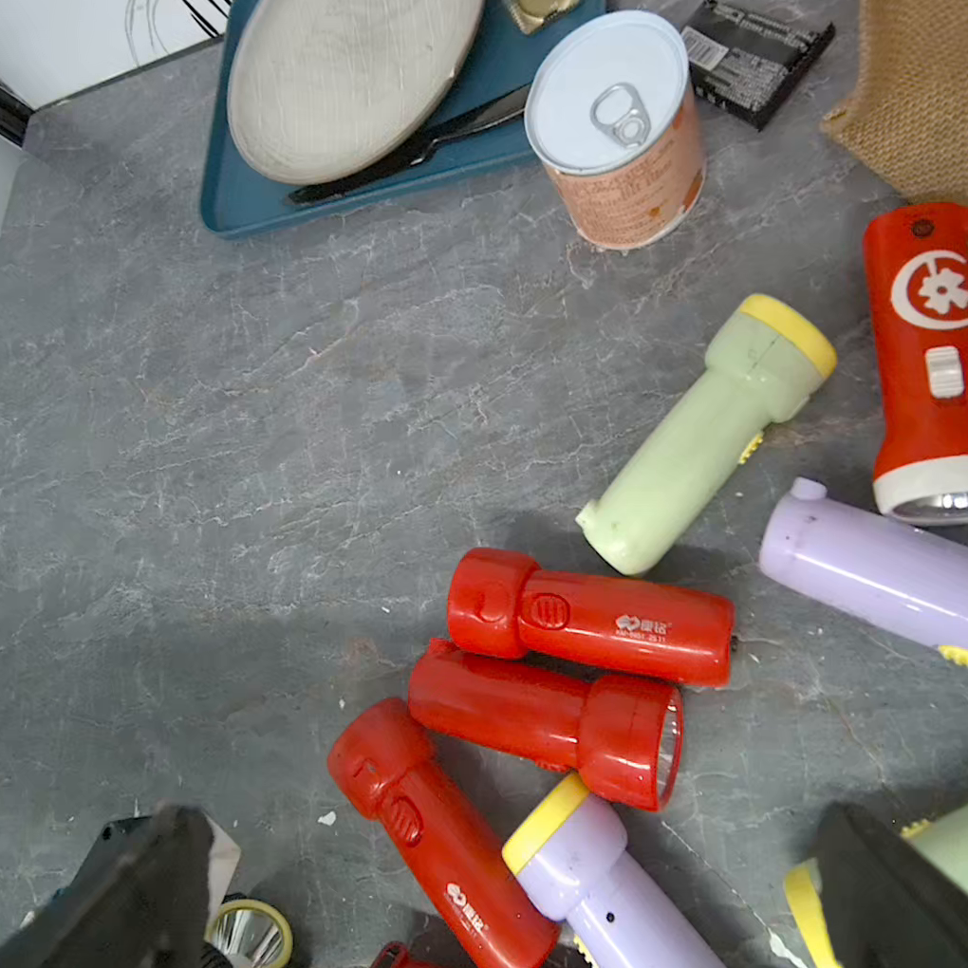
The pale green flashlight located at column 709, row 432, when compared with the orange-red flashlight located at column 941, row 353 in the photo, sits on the left.
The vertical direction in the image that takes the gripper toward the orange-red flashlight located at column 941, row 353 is up.
